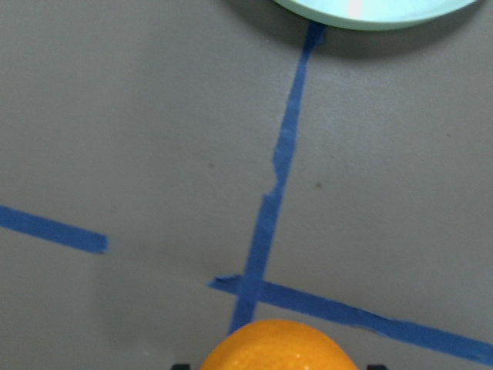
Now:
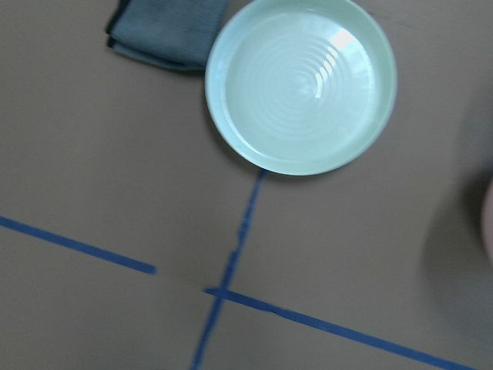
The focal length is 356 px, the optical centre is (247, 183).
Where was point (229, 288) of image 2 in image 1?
[265, 277]
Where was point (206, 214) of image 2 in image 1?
[209, 126]
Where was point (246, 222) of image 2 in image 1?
[290, 137]
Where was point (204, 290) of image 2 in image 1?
[213, 283]
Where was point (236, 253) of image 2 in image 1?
[273, 200]
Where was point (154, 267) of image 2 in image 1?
[104, 239]
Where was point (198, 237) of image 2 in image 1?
[194, 173]
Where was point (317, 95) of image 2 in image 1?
out of view
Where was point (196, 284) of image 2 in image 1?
[194, 270]
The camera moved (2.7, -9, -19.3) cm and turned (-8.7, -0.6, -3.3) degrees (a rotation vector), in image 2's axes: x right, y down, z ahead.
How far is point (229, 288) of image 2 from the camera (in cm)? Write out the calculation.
In image 1: (265, 277)
Lens distortion: small
Corrected for the turn = (265, 277) rotated by (8.7, 0.6, 3.3) degrees = (264, 222)
Shift in y = 222 − 288 = -66 px
Pixels from centre = 222 − 183 = 39 px
Depth = (focal length × move down − pixels from centre × move ahead) ÷ shift = (356 × (-9) − 39 × (-19.3)) ÷ (-66) = (-3204 − (-752.7)) ÷ (-66) = -2451.3 ÷ (-66) = 37.1 cm
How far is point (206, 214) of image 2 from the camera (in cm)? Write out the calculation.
In image 1: (209, 126)
Lens distortion: small
Corrected for the turn = (209, 126) rotated by (8.7, 0.6, 3.3) degrees = (216, 67)
Shift in y = 67 − 214 = -147 px
Pixels from centre = 67 − 183 = -116 px
Depth = (focal length × move down − pixels from centre × move ahead) ÷ shift = (356 × (-9) − (-116) × (-19.3)) ÷ (-147) = (-3204 − 2238.8) ÷ (-147) = -5442.8 ÷ (-147) = 37.0 cm
